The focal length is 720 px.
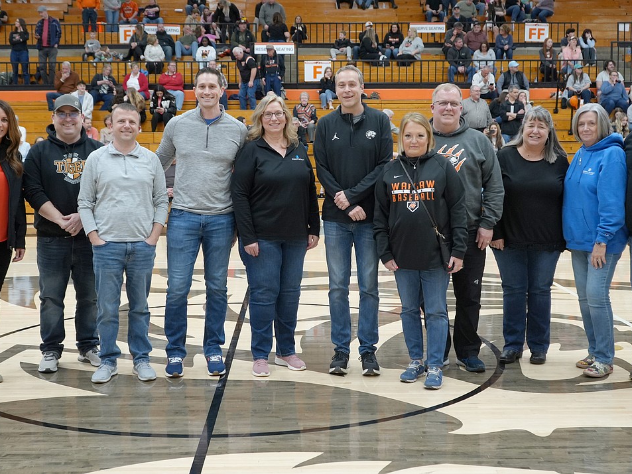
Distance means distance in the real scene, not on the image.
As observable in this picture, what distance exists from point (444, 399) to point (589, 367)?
1075 mm

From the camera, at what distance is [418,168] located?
4266 mm

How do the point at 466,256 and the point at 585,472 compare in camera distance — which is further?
the point at 466,256

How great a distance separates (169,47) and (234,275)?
422 inches

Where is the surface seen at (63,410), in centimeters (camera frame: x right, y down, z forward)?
(-137, 95, 395)

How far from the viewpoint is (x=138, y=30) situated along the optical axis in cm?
1740

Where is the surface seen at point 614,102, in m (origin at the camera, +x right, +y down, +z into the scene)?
(6.26, -2.83, 15.06)

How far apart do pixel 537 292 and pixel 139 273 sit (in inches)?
101

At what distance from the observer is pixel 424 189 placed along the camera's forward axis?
421 cm

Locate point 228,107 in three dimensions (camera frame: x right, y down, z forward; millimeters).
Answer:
(-1960, -2911, 16184)

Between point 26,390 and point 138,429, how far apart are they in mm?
1040

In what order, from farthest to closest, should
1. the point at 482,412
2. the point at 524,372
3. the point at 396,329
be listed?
the point at 396,329 > the point at 524,372 > the point at 482,412

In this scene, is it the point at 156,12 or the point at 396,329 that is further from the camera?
the point at 156,12

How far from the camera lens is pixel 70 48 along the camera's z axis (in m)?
18.3

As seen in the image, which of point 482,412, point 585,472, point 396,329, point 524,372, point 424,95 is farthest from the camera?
point 424,95

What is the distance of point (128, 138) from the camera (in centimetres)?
438

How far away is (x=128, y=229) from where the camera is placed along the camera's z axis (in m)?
4.34

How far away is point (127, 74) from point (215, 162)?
12799mm

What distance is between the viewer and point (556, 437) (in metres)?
3.53

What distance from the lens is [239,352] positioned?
5.12 meters

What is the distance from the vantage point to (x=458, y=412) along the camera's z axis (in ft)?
12.7

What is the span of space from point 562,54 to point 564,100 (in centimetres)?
187
